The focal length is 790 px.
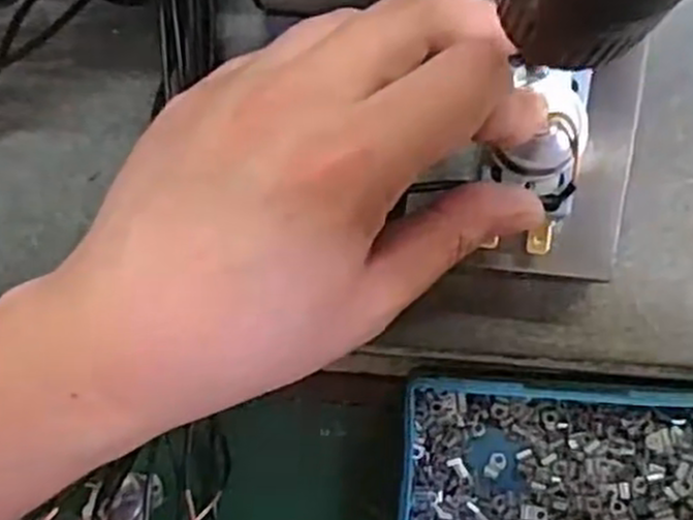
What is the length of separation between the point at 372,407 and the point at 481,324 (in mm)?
64

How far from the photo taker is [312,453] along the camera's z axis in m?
0.31

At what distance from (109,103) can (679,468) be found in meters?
0.25

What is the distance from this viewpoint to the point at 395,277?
0.691 ft

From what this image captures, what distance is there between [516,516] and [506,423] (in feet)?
0.12

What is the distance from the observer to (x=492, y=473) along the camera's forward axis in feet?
1.00

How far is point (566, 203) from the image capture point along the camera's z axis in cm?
23.7

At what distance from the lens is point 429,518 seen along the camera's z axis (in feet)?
0.99

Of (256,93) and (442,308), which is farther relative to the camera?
(442,308)

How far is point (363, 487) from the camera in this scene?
31.7 cm

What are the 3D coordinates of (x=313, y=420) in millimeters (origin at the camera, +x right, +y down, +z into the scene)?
(-13, 65, 314)

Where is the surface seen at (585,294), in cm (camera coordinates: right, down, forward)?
(8.1, 1.2, 27.8)

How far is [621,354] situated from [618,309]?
1.6 centimetres

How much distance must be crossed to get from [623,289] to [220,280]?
153mm

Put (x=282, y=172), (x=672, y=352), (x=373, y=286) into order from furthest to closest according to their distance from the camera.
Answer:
(x=672, y=352), (x=373, y=286), (x=282, y=172)

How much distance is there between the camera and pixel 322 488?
1.032 ft

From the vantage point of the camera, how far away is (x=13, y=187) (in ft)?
0.96

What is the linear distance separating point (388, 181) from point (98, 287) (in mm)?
75

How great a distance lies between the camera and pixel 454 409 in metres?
0.30

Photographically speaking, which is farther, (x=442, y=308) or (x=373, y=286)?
(x=442, y=308)

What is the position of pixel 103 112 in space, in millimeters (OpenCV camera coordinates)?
(-91, -55, 294)

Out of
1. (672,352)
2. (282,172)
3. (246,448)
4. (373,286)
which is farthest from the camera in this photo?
(246,448)

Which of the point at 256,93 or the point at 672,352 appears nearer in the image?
the point at 256,93
